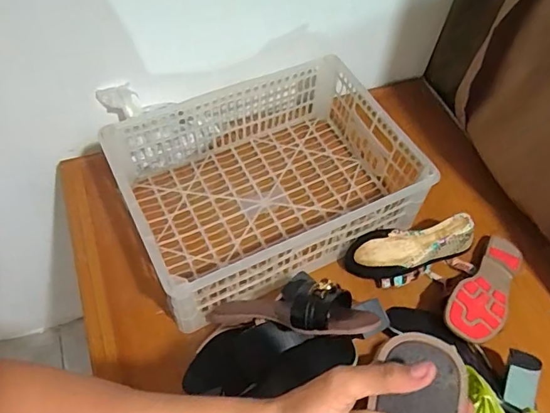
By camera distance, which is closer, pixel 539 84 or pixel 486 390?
pixel 486 390

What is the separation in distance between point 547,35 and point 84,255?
76.8 centimetres

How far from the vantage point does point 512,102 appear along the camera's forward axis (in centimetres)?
79.7

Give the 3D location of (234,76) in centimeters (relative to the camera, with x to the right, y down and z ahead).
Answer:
(-7.5, -24.3, 89.0)

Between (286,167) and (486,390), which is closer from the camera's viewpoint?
(486,390)

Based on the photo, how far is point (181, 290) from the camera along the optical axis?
598mm

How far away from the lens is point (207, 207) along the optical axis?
83.0cm

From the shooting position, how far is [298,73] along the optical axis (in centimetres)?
86.4

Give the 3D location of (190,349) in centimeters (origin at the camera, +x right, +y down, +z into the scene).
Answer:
(-12.6, 21.2, 70.5)

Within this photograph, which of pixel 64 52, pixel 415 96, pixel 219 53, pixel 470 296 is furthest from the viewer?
pixel 415 96

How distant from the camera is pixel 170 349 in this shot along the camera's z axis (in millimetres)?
704

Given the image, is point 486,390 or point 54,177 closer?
point 486,390

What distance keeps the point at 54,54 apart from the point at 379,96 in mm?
629

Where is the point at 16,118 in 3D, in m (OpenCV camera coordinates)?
(-0.447, -0.151, 0.821)

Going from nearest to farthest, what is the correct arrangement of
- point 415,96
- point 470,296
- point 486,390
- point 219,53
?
point 486,390, point 470,296, point 219,53, point 415,96

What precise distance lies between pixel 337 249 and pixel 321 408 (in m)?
0.48

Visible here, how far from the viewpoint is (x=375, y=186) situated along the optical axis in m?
0.86

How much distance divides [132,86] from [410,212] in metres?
0.53

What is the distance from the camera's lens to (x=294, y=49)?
2.867ft

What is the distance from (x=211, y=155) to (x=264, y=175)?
0.350 ft

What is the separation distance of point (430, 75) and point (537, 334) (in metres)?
0.60

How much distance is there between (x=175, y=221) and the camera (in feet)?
2.66

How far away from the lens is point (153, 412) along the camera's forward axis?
0.33m
